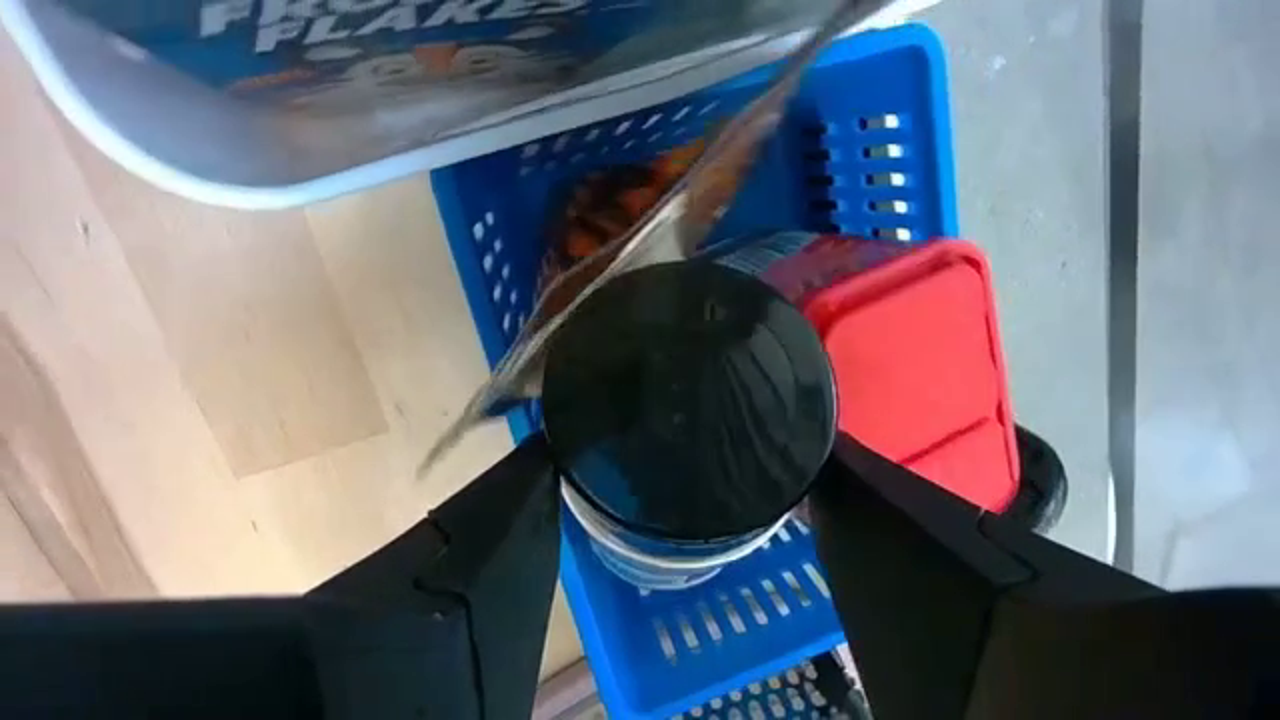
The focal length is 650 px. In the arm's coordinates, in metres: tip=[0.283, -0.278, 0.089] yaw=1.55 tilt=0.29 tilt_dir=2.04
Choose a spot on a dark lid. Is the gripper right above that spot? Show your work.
Dark lid: pixel (687, 387)
Going straight down, the gripper lands at: (699, 465)
Offset right in the picture ≈ -0.008 m
Offset up in the picture ≈ 0.018 m
Picture right, in the arm's axes = (cos(yaw), sin(yaw)) = (cos(1.55), sin(1.55)) = (0.021, 1.000)
Picture up, in the arm's axes = (-sin(yaw), cos(yaw)) = (-1.000, 0.021)
Move = offset right * picture right + offset up * picture up = -0.008 * (0.021, 1.000) + 0.018 * (-1.000, 0.021) = (-0.018, -0.008) m
Target = tip + move = (0.283, -0.278) + (-0.018, -0.008) = (0.265, -0.286) m
Distance to move = sqrt((-0.018)^2 + (-0.008)^2) = 0.01970 m
Lined up (within 0.02 m)? 0.01970 < 0.02, so yes
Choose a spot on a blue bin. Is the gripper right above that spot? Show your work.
Blue bin: pixel (687, 643)
Going straight down, the gripper lands at: (699, 465)
Offset right in the picture ≈ 0.018 m
Offset up in the picture ≈ -0.078 m
Picture right, in the arm's axes = (cos(yaw), sin(yaw)) = (cos(1.55), sin(1.55)) = (0.021, 1.000)
Picture up, in the arm's axes = (-sin(yaw), cos(yaw)) = (-1.000, 0.021)
Move = offset right * picture right + offset up * picture up = 0.018 * (0.021, 1.000) + (-0.078) * (-1.000, 0.021) = (0.078, 0.016) m
Target = tip + move = (0.283, -0.278) + (0.078, 0.016) = (0.361, -0.262) m
Distance to move = sqrt(0.078^2 + 0.016^2) = 0.080 m
Lined up (within 0.02 m)? 0.080 >= 0.02, so no
